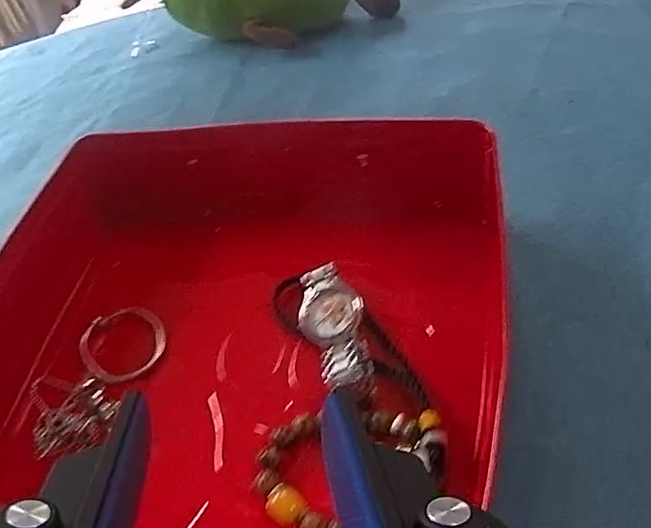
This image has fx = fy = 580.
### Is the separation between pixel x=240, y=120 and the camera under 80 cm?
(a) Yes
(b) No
(a) Yes

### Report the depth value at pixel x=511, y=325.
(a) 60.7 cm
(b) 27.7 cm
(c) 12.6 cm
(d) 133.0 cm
(b) 27.7 cm

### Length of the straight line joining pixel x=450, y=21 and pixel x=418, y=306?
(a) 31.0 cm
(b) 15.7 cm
(a) 31.0 cm

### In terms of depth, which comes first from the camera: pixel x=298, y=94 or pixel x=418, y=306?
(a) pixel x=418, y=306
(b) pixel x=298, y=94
(a) pixel x=418, y=306

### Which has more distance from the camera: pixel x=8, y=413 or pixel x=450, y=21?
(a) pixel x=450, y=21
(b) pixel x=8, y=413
(a) pixel x=450, y=21

